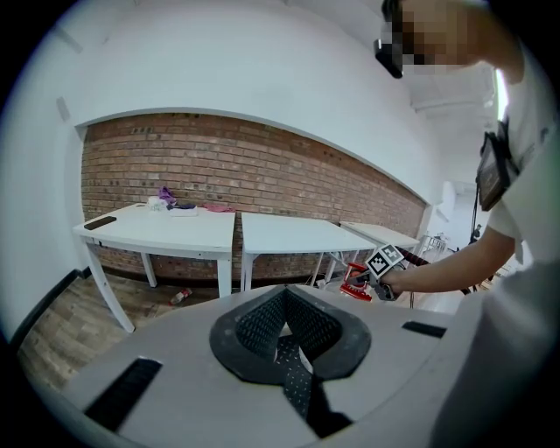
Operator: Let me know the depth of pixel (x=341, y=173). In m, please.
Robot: About 1.181 m.
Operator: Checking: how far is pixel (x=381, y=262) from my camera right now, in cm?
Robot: About 32.6 cm.
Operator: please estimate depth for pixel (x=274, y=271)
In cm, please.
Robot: About 126.0 cm.
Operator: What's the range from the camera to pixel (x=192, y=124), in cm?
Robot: About 69.9 cm.
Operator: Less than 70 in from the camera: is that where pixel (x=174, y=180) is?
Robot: Yes.
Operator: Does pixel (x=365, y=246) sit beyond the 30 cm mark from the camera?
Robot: Yes.
